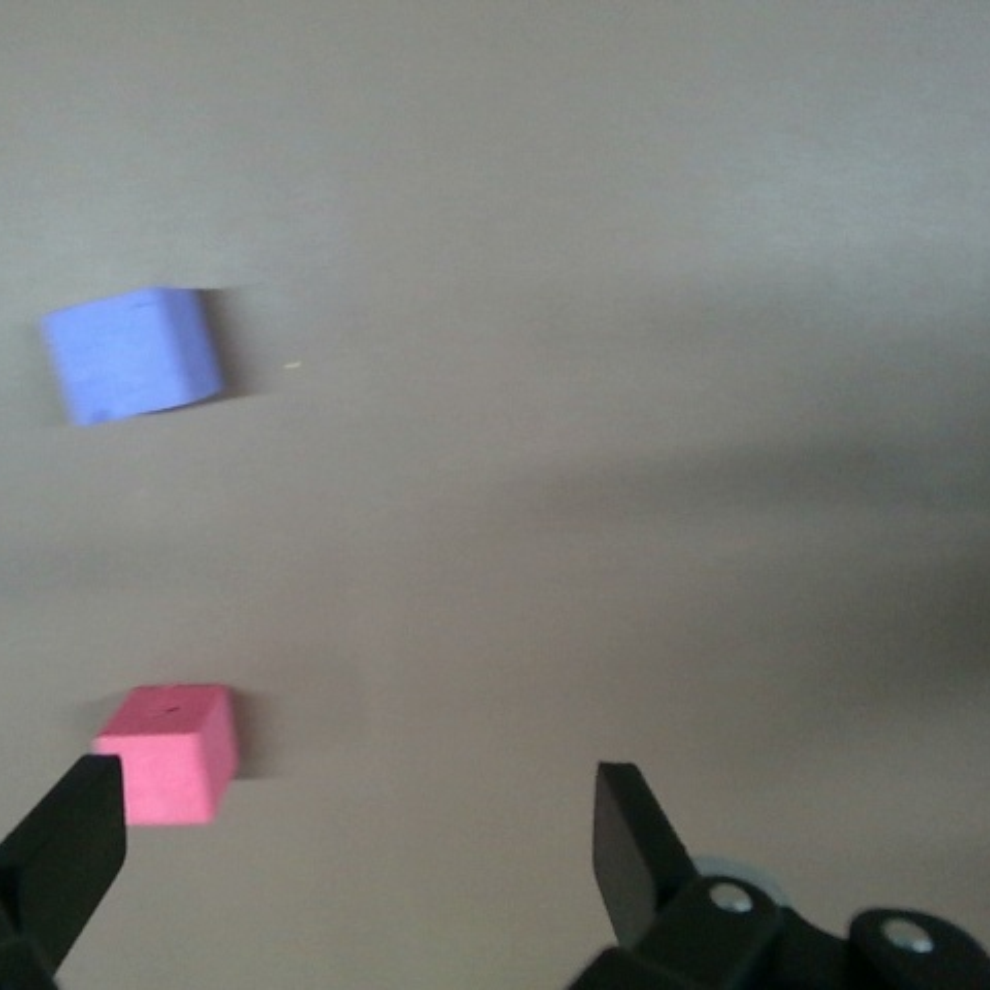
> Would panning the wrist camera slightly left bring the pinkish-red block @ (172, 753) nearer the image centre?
yes
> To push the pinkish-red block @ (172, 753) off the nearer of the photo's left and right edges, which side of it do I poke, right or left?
right
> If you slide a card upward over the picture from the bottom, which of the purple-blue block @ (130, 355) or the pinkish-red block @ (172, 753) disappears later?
the purple-blue block
